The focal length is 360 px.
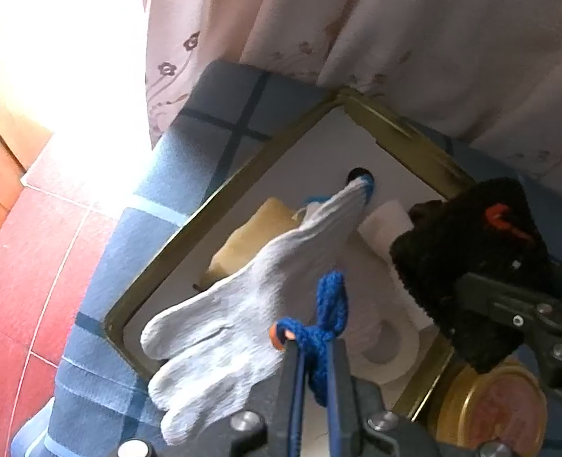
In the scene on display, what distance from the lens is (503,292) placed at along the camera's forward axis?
0.131 metres

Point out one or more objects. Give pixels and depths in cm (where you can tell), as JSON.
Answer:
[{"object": "white knit glove", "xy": [231, 335], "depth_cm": 20.5}, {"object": "yellowish sponge", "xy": [255, 234], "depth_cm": 23.9}, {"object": "knotted blue cord", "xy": [328, 317]}, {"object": "gold-edged white tray", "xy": [231, 205], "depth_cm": 28.1}]

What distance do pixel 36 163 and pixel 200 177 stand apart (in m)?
1.138

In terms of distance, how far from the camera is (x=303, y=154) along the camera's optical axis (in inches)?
12.24

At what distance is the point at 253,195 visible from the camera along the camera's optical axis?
29.1cm

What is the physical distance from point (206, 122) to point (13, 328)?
996 millimetres

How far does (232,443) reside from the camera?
7.1 centimetres

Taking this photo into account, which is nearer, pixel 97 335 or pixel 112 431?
pixel 112 431

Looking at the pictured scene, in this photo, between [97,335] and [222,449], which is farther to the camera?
[97,335]

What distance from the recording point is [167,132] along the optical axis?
0.317 meters

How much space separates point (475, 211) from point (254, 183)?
0.184 metres

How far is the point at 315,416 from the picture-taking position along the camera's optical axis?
229 millimetres

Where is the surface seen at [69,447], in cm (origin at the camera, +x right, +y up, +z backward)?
(-16.2, -15.4, -19.6)

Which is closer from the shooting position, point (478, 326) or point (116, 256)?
point (478, 326)

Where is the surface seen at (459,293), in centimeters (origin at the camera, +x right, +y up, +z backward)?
(8.2, -2.9, -14.9)

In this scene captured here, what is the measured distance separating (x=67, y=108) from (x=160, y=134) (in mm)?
1111

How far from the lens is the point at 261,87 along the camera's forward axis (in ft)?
1.150

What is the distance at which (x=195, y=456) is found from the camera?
0.217 ft
